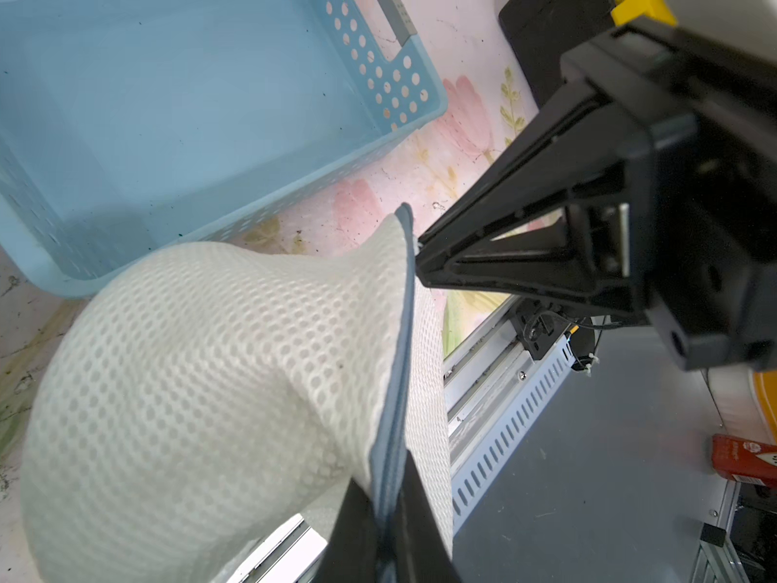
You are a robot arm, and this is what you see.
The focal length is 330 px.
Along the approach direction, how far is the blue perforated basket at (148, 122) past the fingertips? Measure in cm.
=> 20.6 centimeters
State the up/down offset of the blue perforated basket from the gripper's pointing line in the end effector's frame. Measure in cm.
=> 7.8 centimeters up
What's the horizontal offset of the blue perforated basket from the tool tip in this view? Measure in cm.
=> 17.5 centimeters to the left
